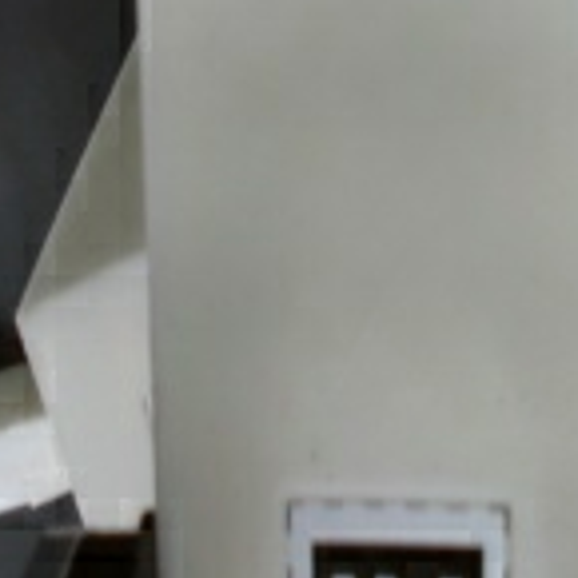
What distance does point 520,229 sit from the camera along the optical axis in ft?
0.22

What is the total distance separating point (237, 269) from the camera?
0.07m

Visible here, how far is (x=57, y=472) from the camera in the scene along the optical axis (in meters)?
0.26

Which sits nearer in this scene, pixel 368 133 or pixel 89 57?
pixel 368 133

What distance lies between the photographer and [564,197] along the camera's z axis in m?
0.07

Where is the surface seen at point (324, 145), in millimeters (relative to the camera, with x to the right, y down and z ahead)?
(4, -9, 69)

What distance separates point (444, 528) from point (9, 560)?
279 mm

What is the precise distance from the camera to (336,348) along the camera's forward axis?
2.80 inches

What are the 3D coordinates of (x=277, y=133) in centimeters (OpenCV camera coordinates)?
(-0.1, -1.0, 7.0)

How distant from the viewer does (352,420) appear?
7.2cm

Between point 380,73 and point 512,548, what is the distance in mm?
34

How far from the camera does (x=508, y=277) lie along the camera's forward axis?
6.8cm

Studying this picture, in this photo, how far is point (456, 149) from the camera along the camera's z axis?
2.65 inches

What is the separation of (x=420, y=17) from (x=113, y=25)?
0.20 m

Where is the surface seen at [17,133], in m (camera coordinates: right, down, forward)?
(-0.105, -0.034, 0.257)

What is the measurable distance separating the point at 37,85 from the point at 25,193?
26mm

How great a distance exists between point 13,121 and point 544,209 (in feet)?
0.77

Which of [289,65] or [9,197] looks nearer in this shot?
[289,65]

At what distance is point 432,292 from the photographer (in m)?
0.07
